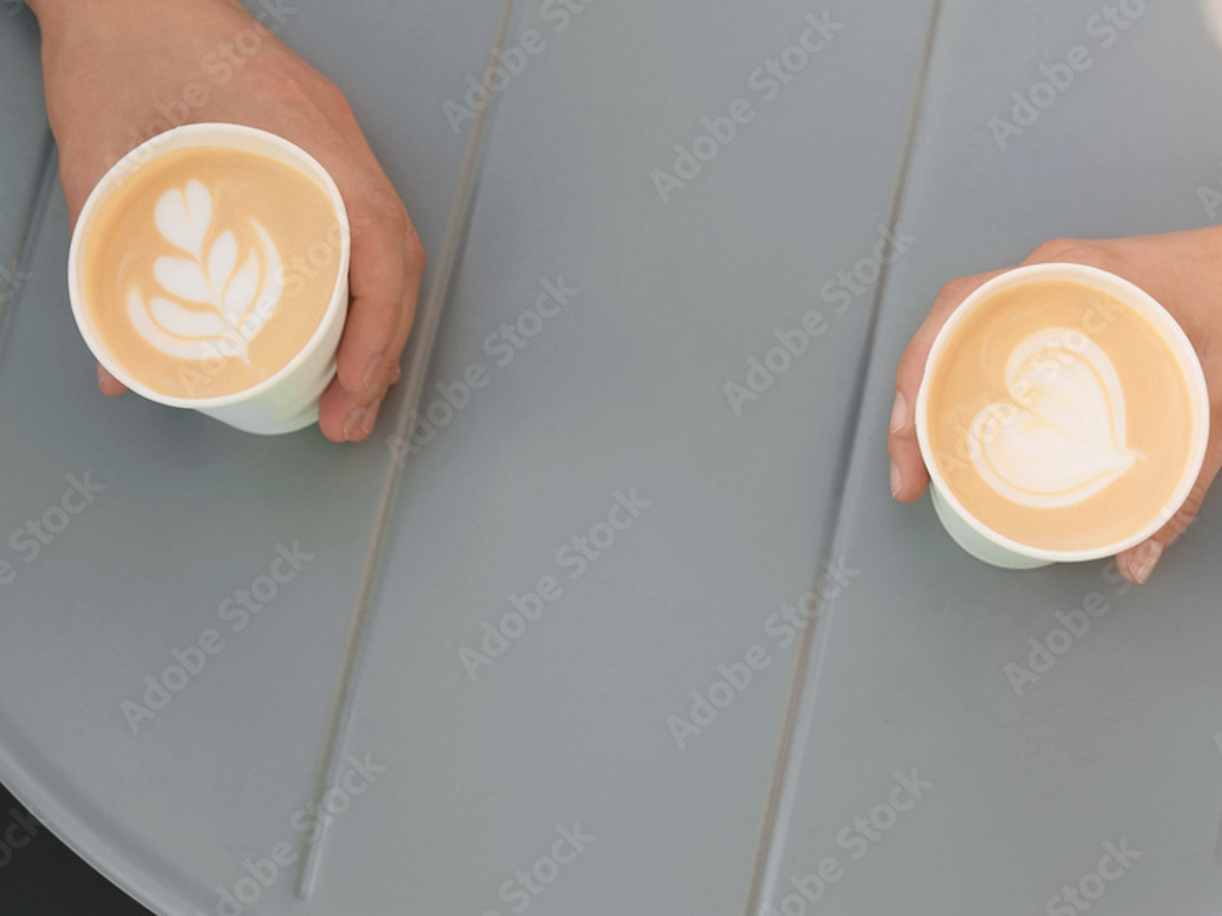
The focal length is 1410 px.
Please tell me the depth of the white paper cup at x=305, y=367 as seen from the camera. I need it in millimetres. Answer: 414 mm
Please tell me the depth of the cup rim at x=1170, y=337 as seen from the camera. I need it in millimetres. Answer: 409 mm
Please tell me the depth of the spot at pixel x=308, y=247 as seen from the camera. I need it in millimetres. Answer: 424 mm
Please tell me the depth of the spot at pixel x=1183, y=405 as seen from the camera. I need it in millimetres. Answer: 406 mm
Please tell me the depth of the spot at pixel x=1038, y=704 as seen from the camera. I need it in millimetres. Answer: 442 mm
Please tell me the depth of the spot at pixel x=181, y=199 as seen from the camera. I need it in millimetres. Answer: 428 mm
